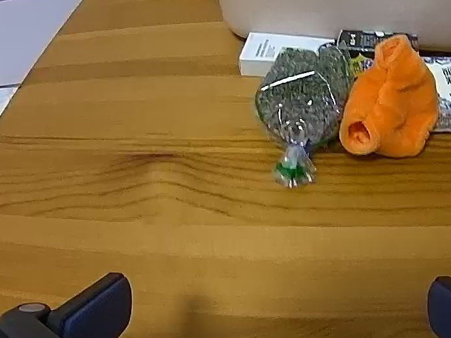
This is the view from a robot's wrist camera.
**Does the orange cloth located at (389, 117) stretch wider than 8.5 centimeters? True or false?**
False

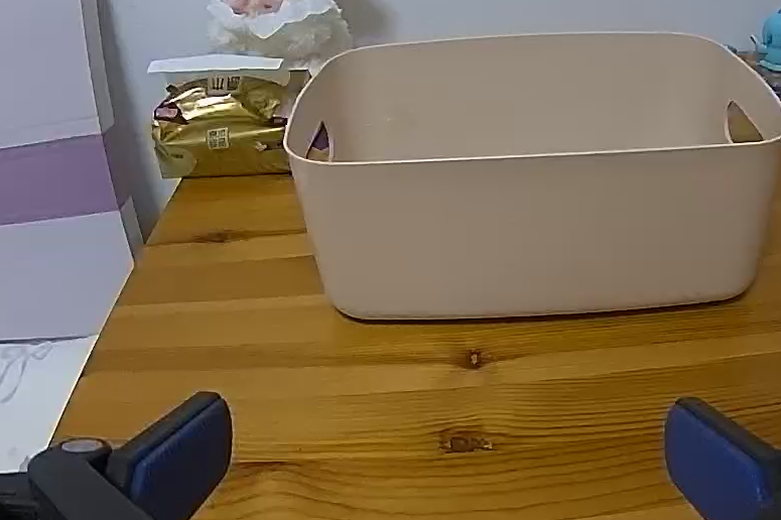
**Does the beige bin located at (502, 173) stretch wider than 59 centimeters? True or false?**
False

